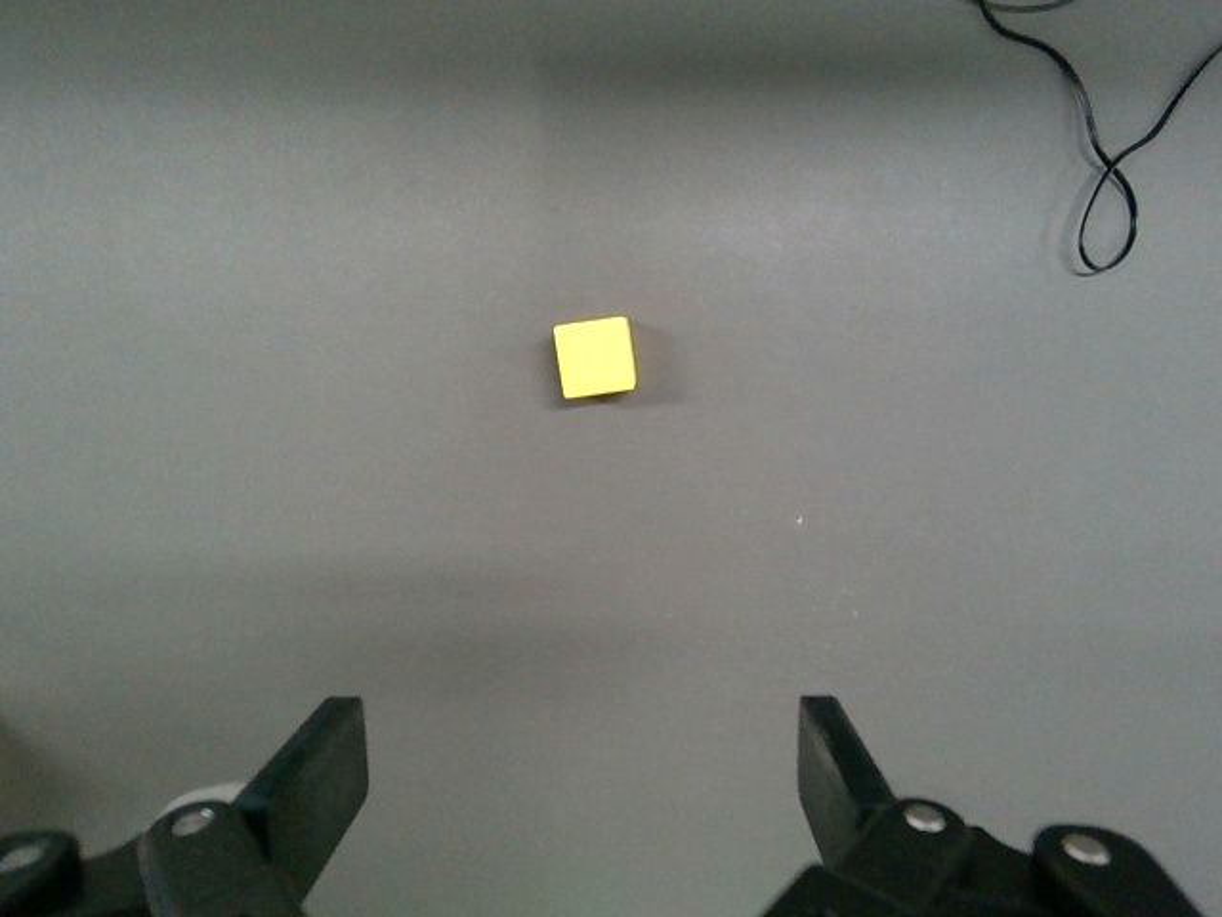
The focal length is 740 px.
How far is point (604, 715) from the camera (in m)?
0.592
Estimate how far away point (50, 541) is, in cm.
58.7
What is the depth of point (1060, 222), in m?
0.520
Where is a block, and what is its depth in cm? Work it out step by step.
Pixel: (596, 358)
Edge pixels: (558, 363), (633, 352)
Span in pixels = sqrt((633 - 558)**2 + (363 - 352)**2) = 76 px
True span ~ 5.2 cm
Depth = focal length * true span / span in pixels = 740 * 5.2 / 76 = 50.6 cm
